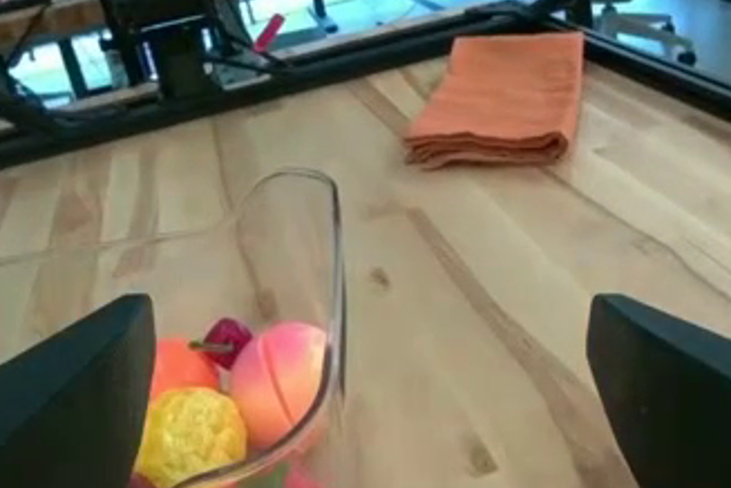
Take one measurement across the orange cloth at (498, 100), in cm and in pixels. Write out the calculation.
Actual span: about 12.1 cm
Edges: (428, 103), (580, 97)
Apparent span = sqrt((580 - 428)^2 + (103 - 97)^2) = 152 px
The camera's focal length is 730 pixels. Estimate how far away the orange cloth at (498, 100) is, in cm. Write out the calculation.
Distance = focal length * actual span / apparent span = 730 * 12.1 / 152 = 58.1 cm
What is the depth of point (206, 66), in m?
0.741
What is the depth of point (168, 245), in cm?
50.9
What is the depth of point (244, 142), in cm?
65.7
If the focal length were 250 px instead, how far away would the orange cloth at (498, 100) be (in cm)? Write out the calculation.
Distance = focal length * actual span / apparent span = 250 * 12.1 / 152 = 19.9 cm
